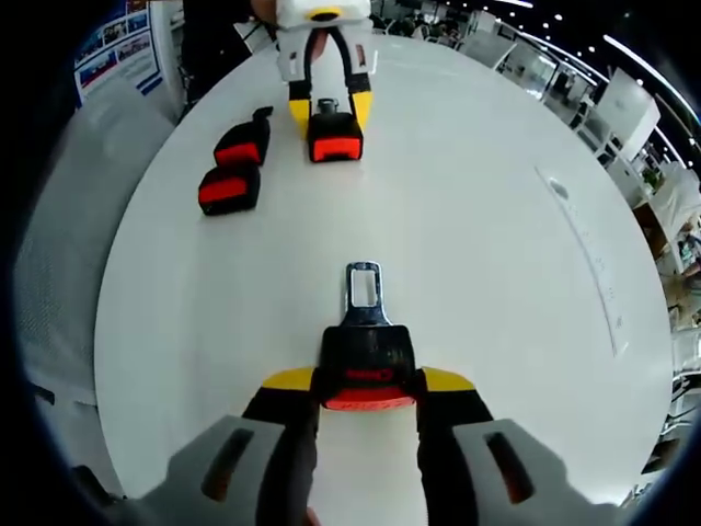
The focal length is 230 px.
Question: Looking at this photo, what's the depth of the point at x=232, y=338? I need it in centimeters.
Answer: 13.1 cm

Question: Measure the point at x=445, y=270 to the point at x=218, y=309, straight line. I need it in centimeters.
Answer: 16.6 cm

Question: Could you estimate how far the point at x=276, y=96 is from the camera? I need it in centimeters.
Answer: 28.8 cm

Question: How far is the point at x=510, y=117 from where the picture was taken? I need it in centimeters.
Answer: 34.4 cm

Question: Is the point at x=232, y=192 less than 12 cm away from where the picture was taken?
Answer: no

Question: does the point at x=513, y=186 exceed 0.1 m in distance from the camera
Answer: yes

